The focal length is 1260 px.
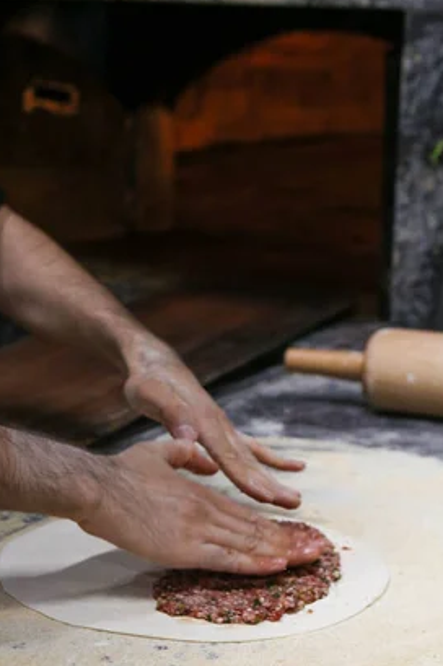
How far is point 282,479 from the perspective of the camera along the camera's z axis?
7.23 feet

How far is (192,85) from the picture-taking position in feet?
16.4

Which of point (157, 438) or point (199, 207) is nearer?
point (157, 438)

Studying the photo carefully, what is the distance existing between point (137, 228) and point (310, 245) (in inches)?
27.1

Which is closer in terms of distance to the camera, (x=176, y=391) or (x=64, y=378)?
(x=176, y=391)

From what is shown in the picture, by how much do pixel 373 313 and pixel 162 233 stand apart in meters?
1.28

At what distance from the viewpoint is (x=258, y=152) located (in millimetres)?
6534

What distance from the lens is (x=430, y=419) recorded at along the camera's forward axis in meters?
2.55

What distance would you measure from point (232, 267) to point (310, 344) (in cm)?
102

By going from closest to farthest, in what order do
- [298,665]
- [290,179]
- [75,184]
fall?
[298,665], [75,184], [290,179]

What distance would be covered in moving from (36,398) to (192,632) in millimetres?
1071

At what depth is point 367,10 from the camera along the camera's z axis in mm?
3511

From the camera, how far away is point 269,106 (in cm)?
694

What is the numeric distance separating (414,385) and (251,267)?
172 centimetres

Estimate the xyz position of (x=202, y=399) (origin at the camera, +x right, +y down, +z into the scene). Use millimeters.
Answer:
(-30, 107, 2017)

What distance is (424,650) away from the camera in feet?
5.14

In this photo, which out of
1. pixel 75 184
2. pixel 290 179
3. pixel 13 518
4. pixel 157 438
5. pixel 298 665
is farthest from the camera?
pixel 290 179

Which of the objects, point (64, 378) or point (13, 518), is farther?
point (64, 378)

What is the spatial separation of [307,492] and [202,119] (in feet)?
14.3

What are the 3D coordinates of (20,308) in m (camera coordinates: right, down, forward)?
(-0.37, -0.04, 2.33)

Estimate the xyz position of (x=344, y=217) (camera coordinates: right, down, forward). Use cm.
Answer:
(51, -48, 521)

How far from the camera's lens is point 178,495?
1705 millimetres

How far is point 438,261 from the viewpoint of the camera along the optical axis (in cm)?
328
